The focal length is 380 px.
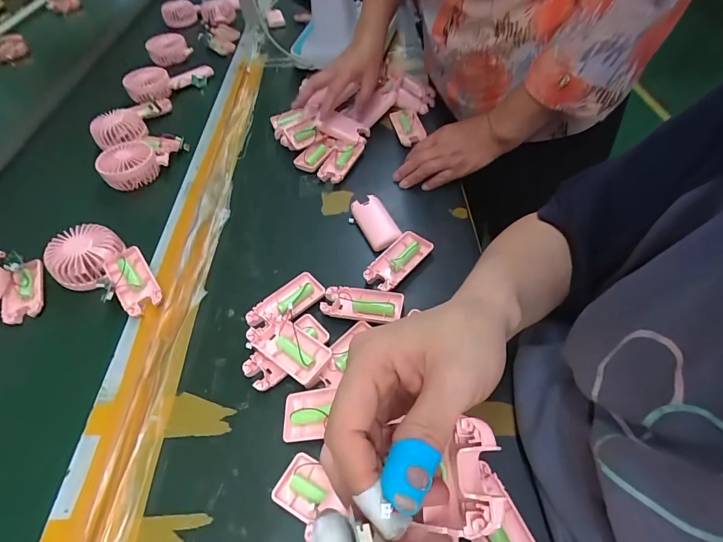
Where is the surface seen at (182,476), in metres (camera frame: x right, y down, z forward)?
(-0.172, 0.197, 0.365)

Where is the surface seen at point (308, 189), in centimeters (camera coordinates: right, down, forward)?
(-8.2, -12.6, 58.7)

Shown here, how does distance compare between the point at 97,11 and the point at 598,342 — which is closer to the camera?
the point at 598,342

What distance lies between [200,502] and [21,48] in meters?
1.180

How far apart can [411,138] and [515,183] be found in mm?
186

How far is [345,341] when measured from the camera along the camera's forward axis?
0.421m

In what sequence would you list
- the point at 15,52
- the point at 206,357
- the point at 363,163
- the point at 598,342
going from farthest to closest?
1. the point at 15,52
2. the point at 363,163
3. the point at 206,357
4. the point at 598,342

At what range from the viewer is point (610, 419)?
27.3 centimetres

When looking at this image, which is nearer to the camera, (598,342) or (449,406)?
(449,406)

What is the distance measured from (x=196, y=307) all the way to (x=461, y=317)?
0.389 metres

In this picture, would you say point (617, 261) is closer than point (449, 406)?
No

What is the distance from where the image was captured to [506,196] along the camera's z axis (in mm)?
645

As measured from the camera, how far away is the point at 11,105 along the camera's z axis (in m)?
0.901

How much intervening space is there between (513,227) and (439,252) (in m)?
0.138

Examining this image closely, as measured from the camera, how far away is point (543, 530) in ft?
0.994

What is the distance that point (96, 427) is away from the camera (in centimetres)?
37.8

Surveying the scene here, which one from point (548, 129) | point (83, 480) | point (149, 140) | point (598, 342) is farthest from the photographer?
point (149, 140)

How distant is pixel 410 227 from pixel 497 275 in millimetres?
263

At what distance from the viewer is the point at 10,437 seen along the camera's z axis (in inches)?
18.76

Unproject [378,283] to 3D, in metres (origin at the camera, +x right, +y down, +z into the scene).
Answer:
(0.021, 0.016, 0.474)

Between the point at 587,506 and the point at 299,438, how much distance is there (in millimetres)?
238

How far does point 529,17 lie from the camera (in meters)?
0.428

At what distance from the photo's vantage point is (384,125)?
665mm
